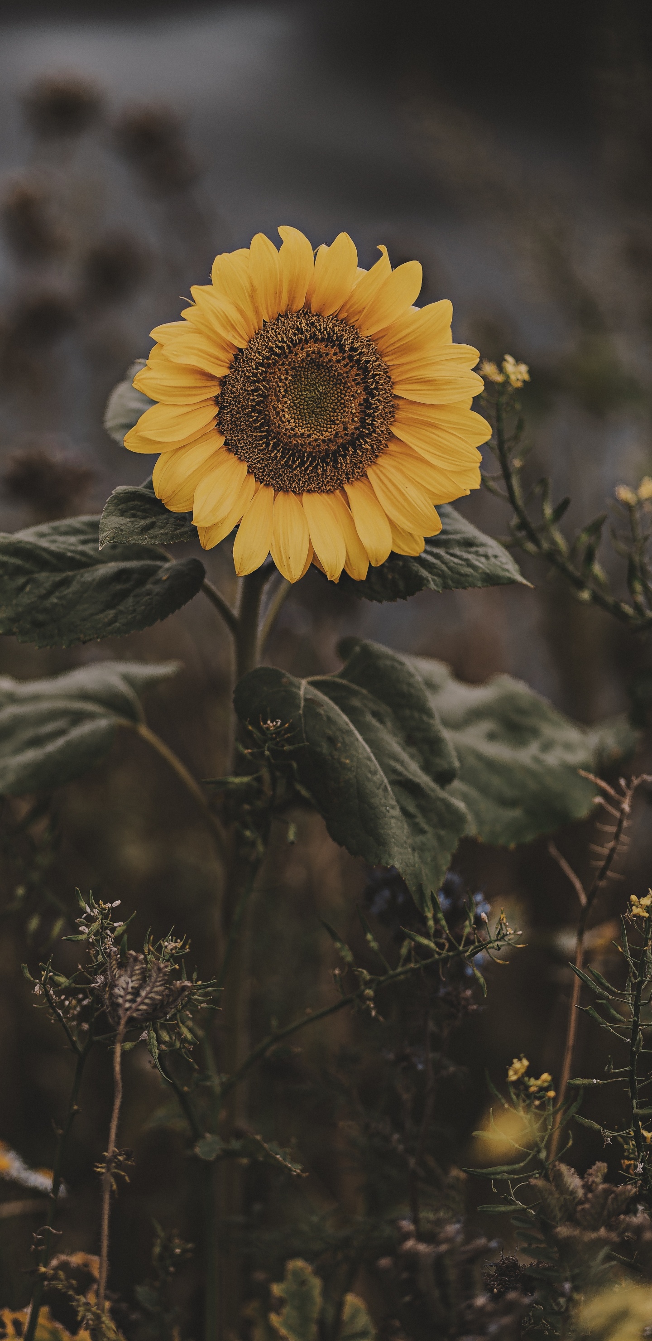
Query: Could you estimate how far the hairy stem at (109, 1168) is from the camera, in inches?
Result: 14.8
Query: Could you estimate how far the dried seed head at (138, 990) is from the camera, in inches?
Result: 14.8
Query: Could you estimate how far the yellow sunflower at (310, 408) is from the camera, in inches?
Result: 18.8
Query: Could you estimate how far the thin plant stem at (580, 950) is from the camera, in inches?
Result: 18.4
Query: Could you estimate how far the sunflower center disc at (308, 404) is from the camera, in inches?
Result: 18.7
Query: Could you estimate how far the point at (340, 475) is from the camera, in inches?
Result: 18.7
